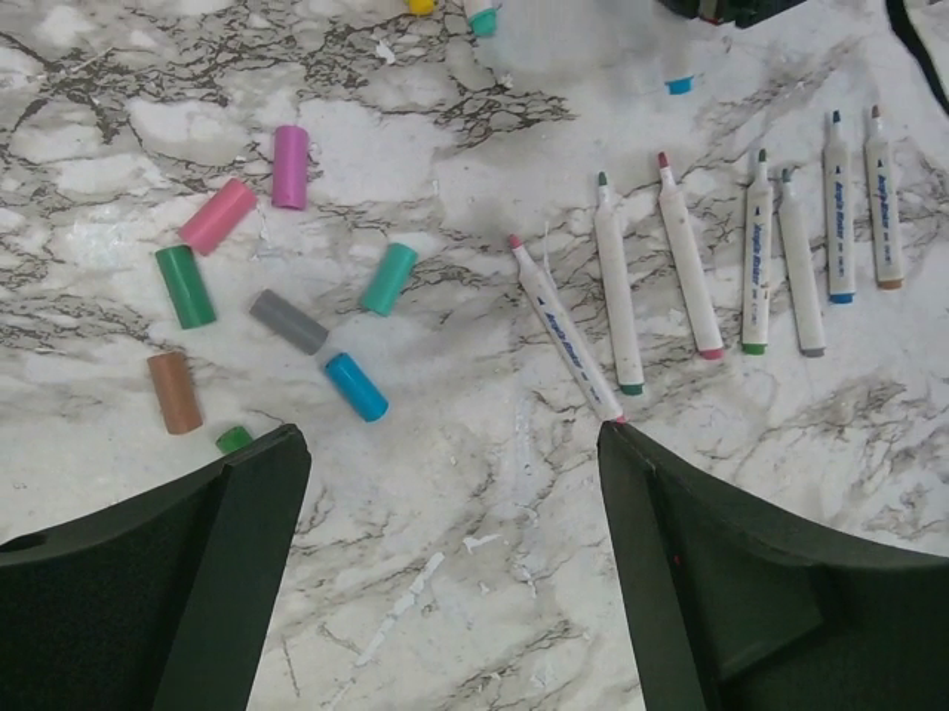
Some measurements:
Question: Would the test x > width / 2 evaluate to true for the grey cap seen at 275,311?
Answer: no

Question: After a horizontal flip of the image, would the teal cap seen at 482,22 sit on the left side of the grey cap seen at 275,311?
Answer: yes

